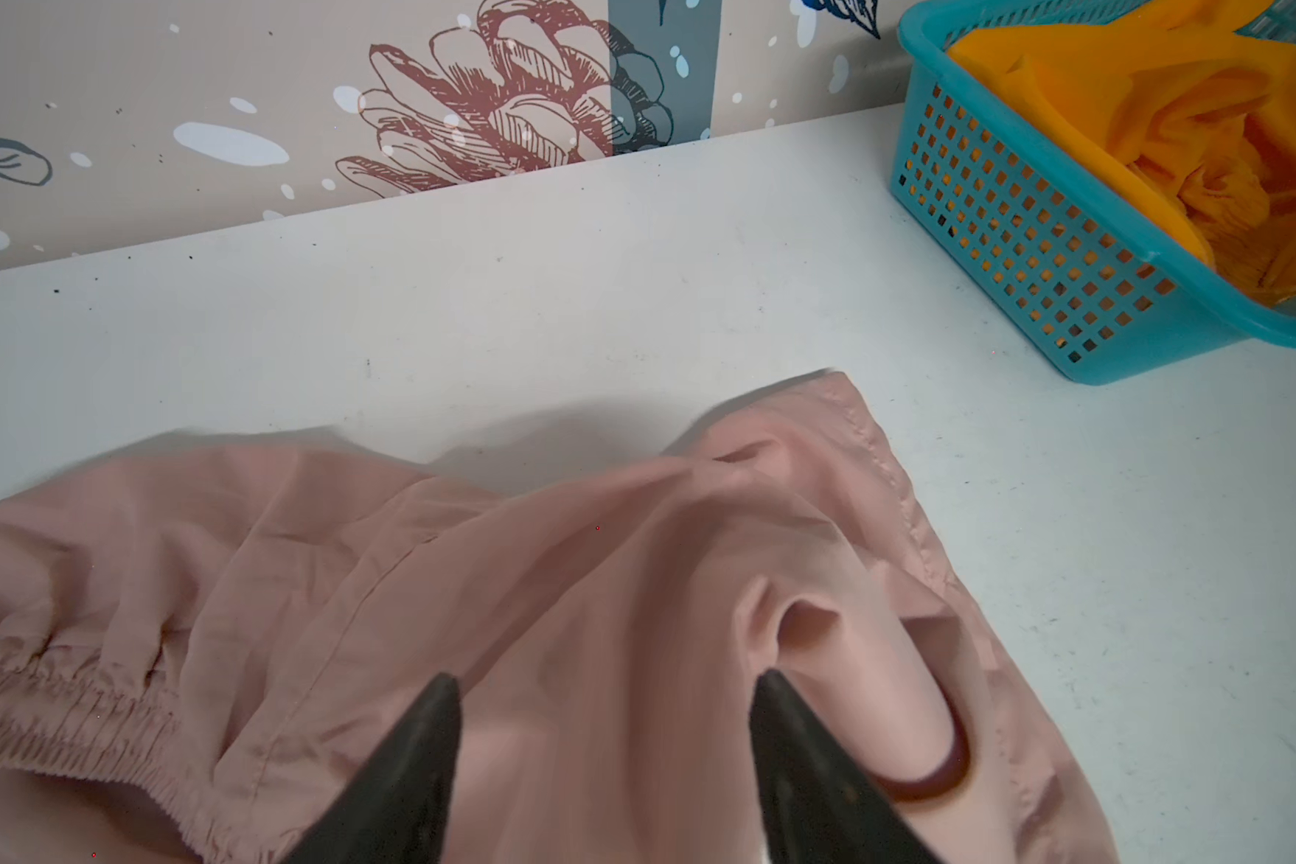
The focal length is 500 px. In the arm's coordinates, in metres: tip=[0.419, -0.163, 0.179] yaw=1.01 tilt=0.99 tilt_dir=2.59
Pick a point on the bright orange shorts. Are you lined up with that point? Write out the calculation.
Bright orange shorts: at (1161, 118)
Where the gripper would land if lowered straight down: (601, 710)
Error right in the image ≈ 0.337 m
Error up in the image ≈ 0.286 m
Image right, in the arm's axes = (cos(yaw), sin(yaw)) = (cos(1.01), sin(1.01)) = (0.532, 0.847)
Image up, in the arm's axes = (-sin(yaw), cos(yaw)) = (-0.847, 0.532)
Move = error right · image right + error up · image up = 0.337 · (0.532, 0.847) + 0.286 · (-0.847, 0.532) = (-0.063, 0.438) m
New position = tip + move = (0.419, -0.163) + (-0.063, 0.438) = (0.356, 0.275) m
Distance to move = √((-0.063)² + 0.438²) = 0.443 m
Lined up (within 0.02 m)? 0.443 ≥ 0.02, so no
